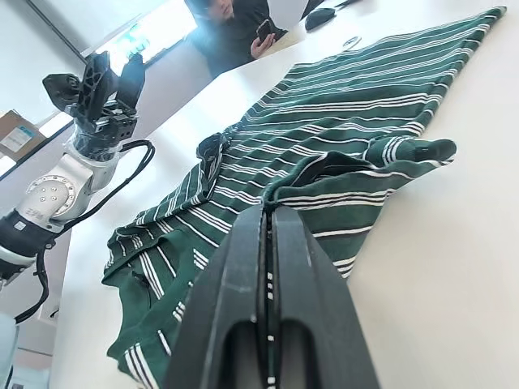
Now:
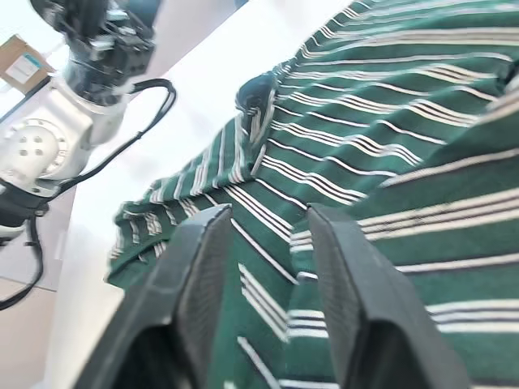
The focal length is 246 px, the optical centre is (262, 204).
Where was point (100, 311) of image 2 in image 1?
[96, 308]
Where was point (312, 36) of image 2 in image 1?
[252, 107]
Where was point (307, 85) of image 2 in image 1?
[246, 139]
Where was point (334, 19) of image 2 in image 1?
[266, 94]
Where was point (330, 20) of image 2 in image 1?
[264, 96]
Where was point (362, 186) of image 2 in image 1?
[262, 193]
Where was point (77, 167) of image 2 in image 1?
[80, 208]
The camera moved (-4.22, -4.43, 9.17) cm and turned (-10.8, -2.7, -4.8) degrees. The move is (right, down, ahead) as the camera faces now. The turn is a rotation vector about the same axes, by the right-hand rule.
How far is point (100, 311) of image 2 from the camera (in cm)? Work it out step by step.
Match in image 1: (96, 308)
Lens distortion: small
Without the rotation = (96, 308) rotated by (10.8, 2.7, 4.8) degrees = (115, 242)
Disparity in y = 242 - 311 = -69 px
Pixels from centre = 242 - 204 = 38 px
Depth = (focal length · move down - pixels from centre · move ahead) / disparity = (246 · (-4.43) - 38 · 9.17) / (-69) = (-1089.78 - 348.46) / (-69) = -1438.24 / (-69) = 20.8 cm
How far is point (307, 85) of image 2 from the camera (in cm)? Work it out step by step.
Match in image 1: (246, 139)
Lens distortion: small
Without the rotation = (246, 139) rotated by (10.8, 2.7, 4.8) degrees = (265, 86)
Disparity in x = 265 - 307 = -42 px
Pixels from centre = 265 - 262 = 3 px
Depth = (focal length · move right - pixels from centre · move ahead) / disparity = (246 · (-4.22) - 3 · 9.17) / (-42) = (-1038.12 - 27.51) / (-42) = -1065.63 / (-42) = 25.4 cm
